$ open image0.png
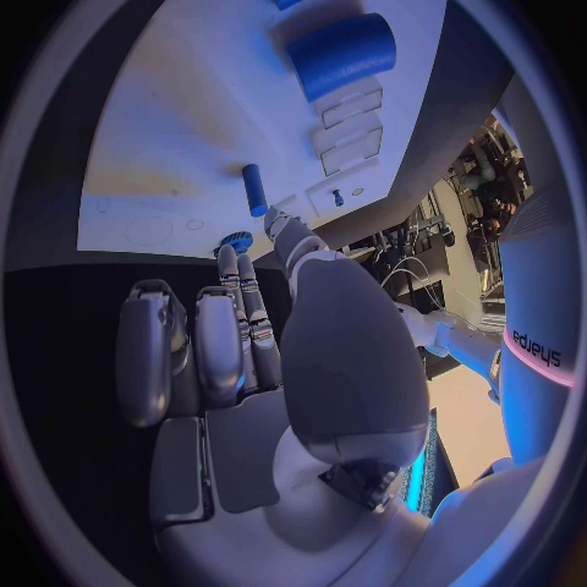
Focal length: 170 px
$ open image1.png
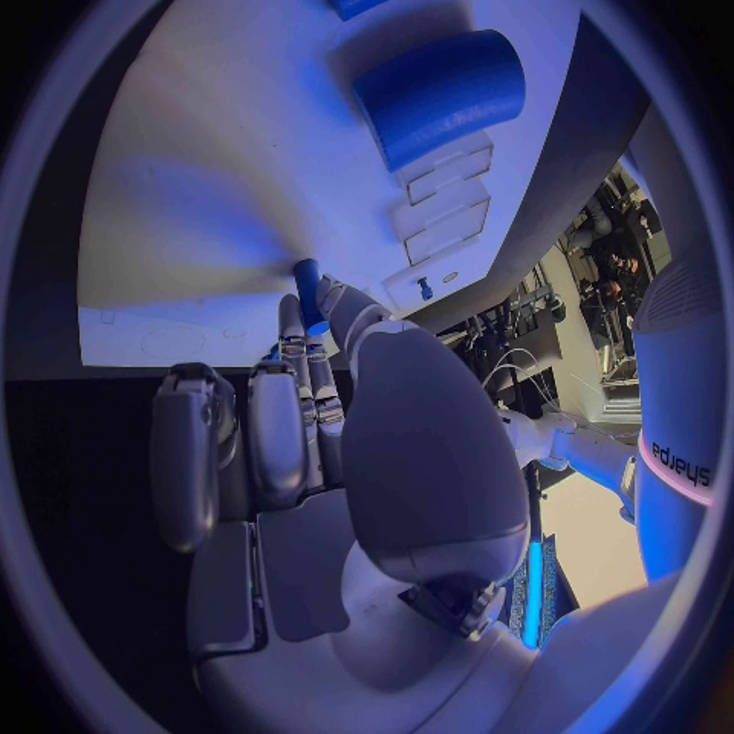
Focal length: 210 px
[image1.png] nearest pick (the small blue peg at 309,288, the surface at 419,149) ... the surface at 419,149
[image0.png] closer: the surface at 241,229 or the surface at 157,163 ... the surface at 157,163
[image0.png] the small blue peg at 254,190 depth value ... 13 cm
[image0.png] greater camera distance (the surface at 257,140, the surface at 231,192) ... the surface at 231,192
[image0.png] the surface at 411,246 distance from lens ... 129 cm
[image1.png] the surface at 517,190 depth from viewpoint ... 13 cm
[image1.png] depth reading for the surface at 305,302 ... 12 cm
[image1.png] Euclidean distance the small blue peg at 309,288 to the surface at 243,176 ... 6 cm
